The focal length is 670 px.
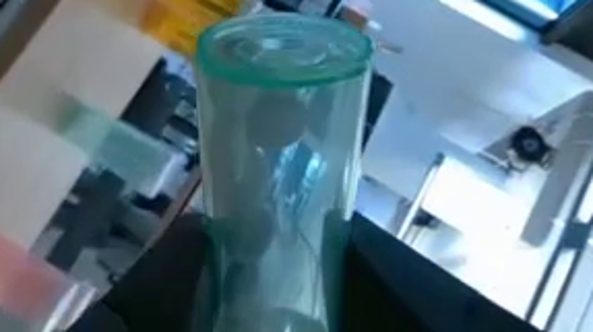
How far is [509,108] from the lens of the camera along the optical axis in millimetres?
3914

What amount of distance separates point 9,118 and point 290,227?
0.711 feet

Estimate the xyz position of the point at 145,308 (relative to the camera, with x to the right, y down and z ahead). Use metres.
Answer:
(-0.016, 0.015, 0.072)

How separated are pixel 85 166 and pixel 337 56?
0.375 m

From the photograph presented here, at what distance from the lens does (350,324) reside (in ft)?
0.306

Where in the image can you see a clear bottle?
(273, 219)

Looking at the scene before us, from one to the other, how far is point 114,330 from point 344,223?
0.047 m

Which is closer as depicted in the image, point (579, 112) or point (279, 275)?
point (279, 275)

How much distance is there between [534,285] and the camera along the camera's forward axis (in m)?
3.547

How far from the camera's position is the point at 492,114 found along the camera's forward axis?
3.959 metres

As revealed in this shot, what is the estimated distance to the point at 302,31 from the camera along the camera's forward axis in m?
0.100

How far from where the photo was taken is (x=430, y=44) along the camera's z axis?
378.2 cm

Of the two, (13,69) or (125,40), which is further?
(125,40)

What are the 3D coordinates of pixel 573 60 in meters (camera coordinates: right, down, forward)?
(1.441, -0.560, 3.706)

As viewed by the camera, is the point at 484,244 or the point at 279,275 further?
the point at 484,244

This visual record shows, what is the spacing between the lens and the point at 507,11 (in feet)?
11.887

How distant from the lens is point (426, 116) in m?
4.052

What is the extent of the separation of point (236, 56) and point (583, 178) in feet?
12.394
